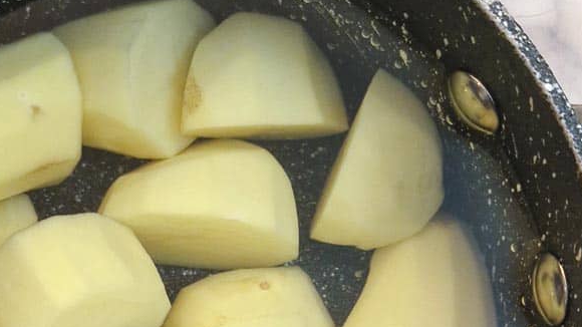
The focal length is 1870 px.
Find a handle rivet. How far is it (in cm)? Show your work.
Pixel: (550, 289)
Opposite edges: (545, 252), (553, 326)
Span in the image = √((553 − 545)² + (326 − 252)²) = 74 px
Real span ≈ 1.5 cm
Distance = focal length × real span ÷ span in the image = 1870 × 1.5 ÷ 74 = 37.9 cm
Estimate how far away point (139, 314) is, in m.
0.38
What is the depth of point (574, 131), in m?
0.34
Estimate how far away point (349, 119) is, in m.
0.38
